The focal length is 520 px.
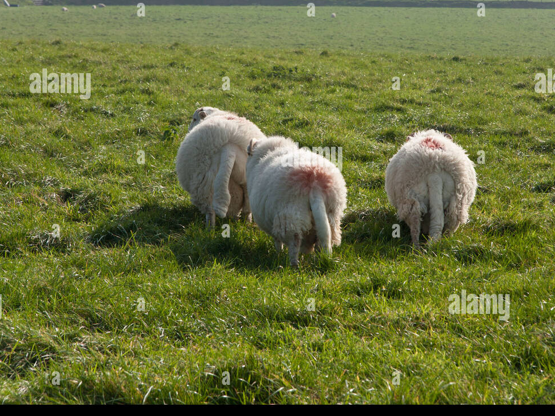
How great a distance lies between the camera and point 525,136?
31.1 ft

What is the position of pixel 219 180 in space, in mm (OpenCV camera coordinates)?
(-690, -333, 6278)

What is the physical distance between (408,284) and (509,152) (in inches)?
207

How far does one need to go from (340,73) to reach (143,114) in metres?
6.32

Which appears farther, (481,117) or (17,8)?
(17,8)

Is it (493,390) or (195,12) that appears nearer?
(493,390)

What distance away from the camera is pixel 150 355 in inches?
145

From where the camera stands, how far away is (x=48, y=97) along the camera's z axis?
11.2m

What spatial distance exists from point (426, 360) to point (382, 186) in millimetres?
4282

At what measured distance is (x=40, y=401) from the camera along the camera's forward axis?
323cm

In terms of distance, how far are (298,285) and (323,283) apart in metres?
0.23

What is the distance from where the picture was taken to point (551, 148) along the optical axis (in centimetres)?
894

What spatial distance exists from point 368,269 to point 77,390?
2.68 meters

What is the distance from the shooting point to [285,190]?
205 inches

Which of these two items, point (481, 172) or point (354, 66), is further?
point (354, 66)

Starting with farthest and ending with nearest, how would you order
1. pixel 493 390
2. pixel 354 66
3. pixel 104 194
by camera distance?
pixel 354 66 > pixel 104 194 > pixel 493 390

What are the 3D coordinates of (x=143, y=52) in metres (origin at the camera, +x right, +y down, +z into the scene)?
(-4.33, -5.02, 16.88)

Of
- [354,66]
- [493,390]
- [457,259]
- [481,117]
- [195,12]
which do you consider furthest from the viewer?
[195,12]

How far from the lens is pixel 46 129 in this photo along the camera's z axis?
30.6ft

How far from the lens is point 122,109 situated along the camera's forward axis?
11.0m

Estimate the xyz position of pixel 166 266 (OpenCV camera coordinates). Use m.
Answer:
(-1.07, 0.56, 5.16)

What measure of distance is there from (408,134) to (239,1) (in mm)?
57851

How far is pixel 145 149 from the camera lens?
29.0ft
